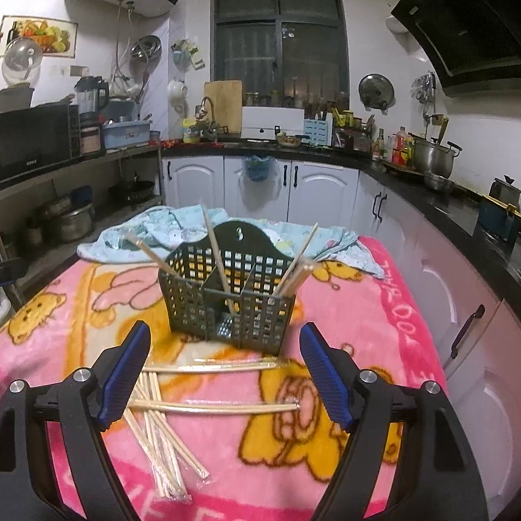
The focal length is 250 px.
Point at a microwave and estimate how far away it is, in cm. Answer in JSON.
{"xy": [52, 143], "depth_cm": 71.7}
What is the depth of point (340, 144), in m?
1.528
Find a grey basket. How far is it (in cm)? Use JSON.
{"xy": [194, 295], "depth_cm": 32.0}
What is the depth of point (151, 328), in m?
0.378
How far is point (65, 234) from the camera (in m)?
0.961
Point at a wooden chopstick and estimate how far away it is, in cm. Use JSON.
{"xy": [208, 223], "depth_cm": 33.6}
